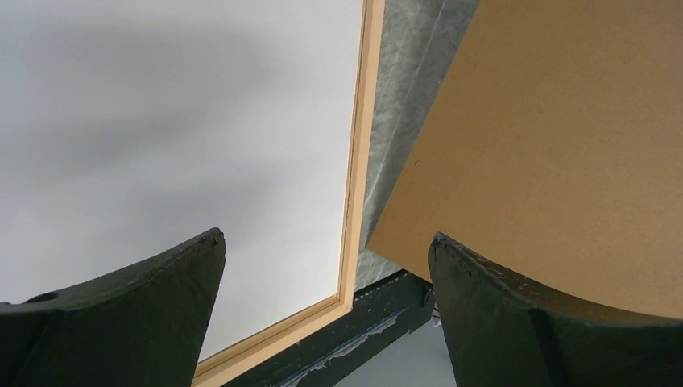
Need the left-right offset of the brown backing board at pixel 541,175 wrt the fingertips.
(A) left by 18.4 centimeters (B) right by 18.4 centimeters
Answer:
(B)
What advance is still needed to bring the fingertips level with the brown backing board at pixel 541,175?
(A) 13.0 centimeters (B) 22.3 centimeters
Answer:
(A)
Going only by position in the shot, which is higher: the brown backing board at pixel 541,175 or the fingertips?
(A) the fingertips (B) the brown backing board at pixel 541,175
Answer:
(B)
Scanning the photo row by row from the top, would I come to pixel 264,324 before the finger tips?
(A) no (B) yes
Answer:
(A)
